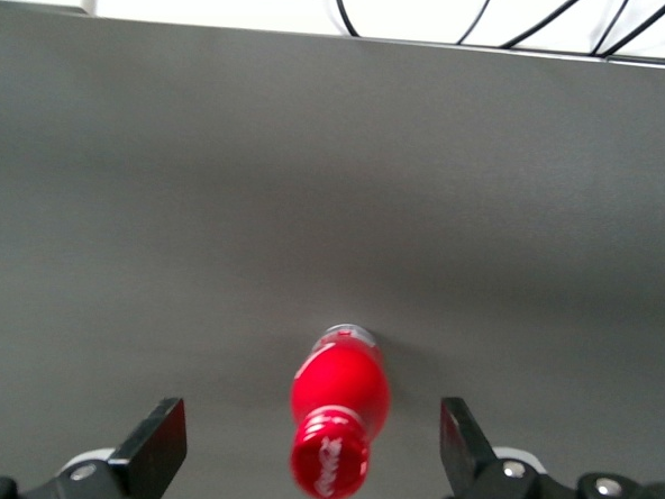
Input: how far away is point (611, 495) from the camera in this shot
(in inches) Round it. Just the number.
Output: 3
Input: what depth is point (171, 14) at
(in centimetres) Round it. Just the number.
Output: 36
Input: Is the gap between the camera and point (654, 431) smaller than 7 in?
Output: no
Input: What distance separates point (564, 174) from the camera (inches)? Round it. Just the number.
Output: 13
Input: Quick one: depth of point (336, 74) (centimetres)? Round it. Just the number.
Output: 35
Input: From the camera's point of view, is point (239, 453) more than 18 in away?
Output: no
